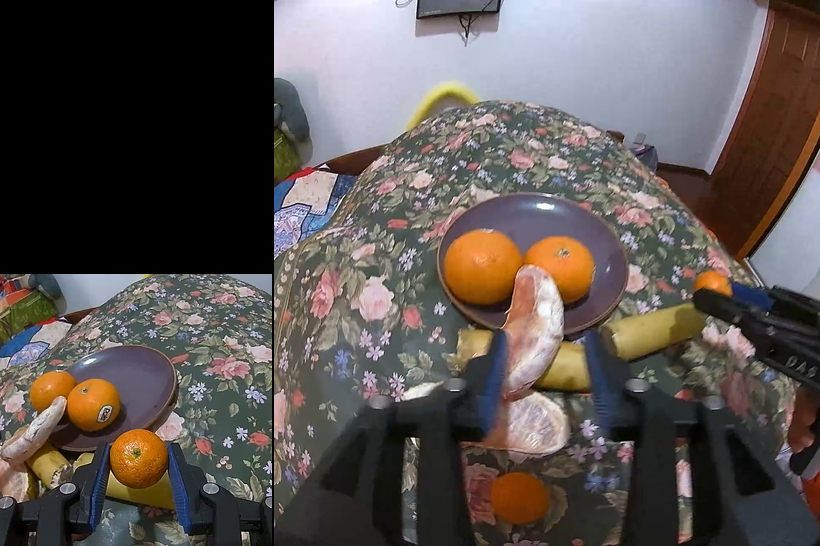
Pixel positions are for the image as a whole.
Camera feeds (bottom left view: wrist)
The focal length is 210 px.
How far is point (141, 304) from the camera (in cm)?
48.5
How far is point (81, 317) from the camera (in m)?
0.962
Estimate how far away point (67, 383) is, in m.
0.248
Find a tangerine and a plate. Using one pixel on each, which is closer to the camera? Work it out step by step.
Tangerine: at (139, 458), depth ≈ 10.2 cm
Plate: at (143, 374), depth ≈ 28.8 cm
Compare the depths: 10.2 < 28.8
Closer: tangerine
